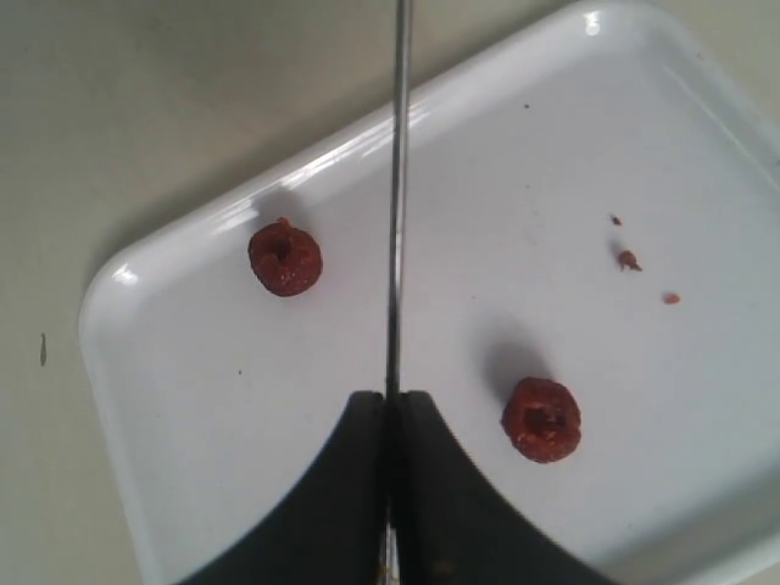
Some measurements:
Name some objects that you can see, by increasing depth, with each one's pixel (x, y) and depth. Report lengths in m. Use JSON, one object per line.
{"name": "small red crumb", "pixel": [627, 258], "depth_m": 0.203}
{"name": "white tray", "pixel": [594, 206], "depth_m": 0.213}

